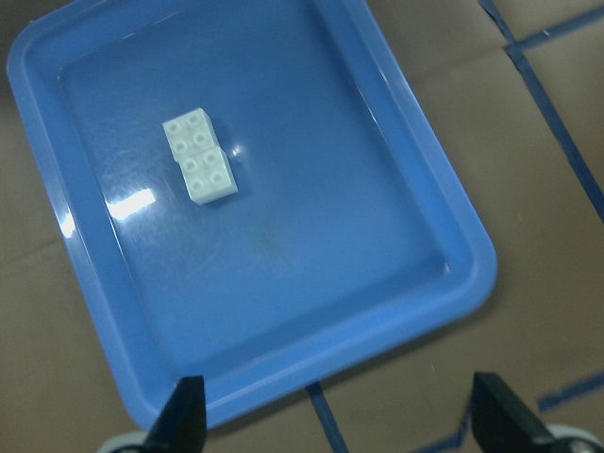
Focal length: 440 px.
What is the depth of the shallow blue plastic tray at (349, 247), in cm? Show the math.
Actual size ≈ 26.5 cm
Edges: (68, 247), (412, 95)
Size in pixels = sqrt((412 - 68)^2 + (247 - 95)^2) = 376 px
Depth = focal length * actual size / size in pixels = 440 * 26.5 / 376 = 31.0 cm
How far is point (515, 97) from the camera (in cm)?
32.7
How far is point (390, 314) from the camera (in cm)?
29.8
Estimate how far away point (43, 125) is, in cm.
33.1
